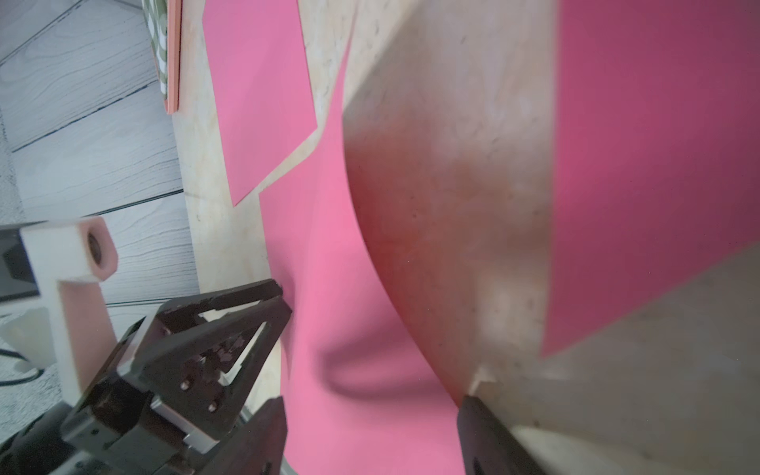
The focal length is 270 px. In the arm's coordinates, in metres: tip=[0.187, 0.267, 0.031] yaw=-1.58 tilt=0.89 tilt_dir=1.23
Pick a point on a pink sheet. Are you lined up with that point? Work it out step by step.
Pink sheet: at (370, 409)
Going straight down, the gripper lands at: (419, 375)
Offset right in the image ≈ -0.029 m
Offset up in the image ≈ -0.033 m
Image right, in the arm's axes = (cos(yaw), sin(yaw)) = (cos(-1.58), sin(-1.58)) = (-0.009, -1.000)
Image up, in the arm's axes = (-sin(yaw), cos(yaw)) = (1.000, -0.009)
Move = offset right * image right + offset up * image up = -0.029 * (-0.009, -1.000) + (-0.033) * (1.000, -0.009) = (-0.033, 0.029) m
Goal = tip + move = (0.187, 0.267) + (-0.033, 0.029) = (0.154, 0.296) m
Length of the move = sqrt((-0.033)^2 + 0.029^2) = 0.044 m
Lined up (within 0.02 m)? 0.044 >= 0.02, so no
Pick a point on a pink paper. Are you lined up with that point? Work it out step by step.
Pink paper: at (251, 30)
Going straight down, the gripper lands at: (419, 375)
Offset right in the image ≈ -0.155 m
Offset up in the image ≈ 0.172 m
Image right, in the arm's axes = (cos(yaw), sin(yaw)) = (cos(-1.58), sin(-1.58)) = (-0.009, -1.000)
Image up, in the arm's axes = (-sin(yaw), cos(yaw)) = (1.000, -0.009)
Move = offset right * image right + offset up * image up = -0.155 * (-0.009, -1.000) + 0.172 * (1.000, -0.009) = (0.173, 0.153) m
Goal = tip + move = (0.187, 0.267) + (0.173, 0.153) = (0.360, 0.420) m
Length of the move = sqrt(0.173^2 + 0.153^2) = 0.231 m
Lined up (within 0.02 m)? 0.231 >= 0.02, so no
